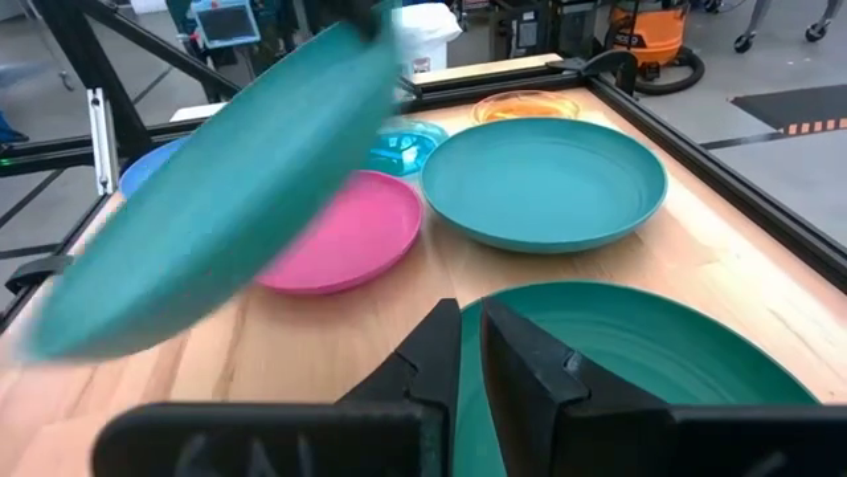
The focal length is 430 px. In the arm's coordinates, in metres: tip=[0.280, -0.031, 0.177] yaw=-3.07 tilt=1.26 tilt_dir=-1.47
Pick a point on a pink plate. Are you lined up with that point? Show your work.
Pink plate: at (357, 239)
Going straight down, the gripper lands: below the image
Offset right in the image ≈ -0.100 m
Offset up in the image ≈ 0.271 m
Image right, in the arm's axes = (cos(yaw), sin(yaw)) = (cos(-3.07), sin(-3.07)) = (-0.997, -0.072)
Image up, in the arm's axes = (-sin(yaw), cos(yaw)) = (0.072, -0.997)
Move = offset right * image right + offset up * image up = -0.100 * (-0.997, -0.072) + 0.271 * (0.072, -0.997) = (0.119, -0.263) m
Target = tip + move = (0.280, -0.031) + (0.119, -0.263) = (0.399, -0.294) m
Length of the move = sqrt(0.119^2 + (-0.263)^2) = 0.289 m
Lined up (within 0.02 m)? 0.289 >= 0.02, so no
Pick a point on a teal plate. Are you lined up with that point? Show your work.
Teal plate: at (548, 184)
Going straight down, the gripper lands: below the image
Offset right in the image ≈ 0.108 m
Offset up in the image ≈ 0.343 m
Image right, in the arm's axes = (cos(yaw), sin(yaw)) = (cos(-3.07), sin(-3.07)) = (-0.997, -0.072)
Image up, in the arm's axes = (-sin(yaw), cos(yaw)) = (0.072, -0.997)
Move = offset right * image right + offset up * image up = 0.108 * (-0.997, -0.072) + 0.343 * (0.072, -0.997) = (-0.083, -0.350) m
Target = tip + move = (0.280, -0.031) + (-0.083, -0.350) = (0.197, -0.381) m
Length of the move = sqrt((-0.083)^2 + (-0.350)^2) = 0.360 m
Lined up (within 0.02 m)? 0.360 >= 0.02, so no
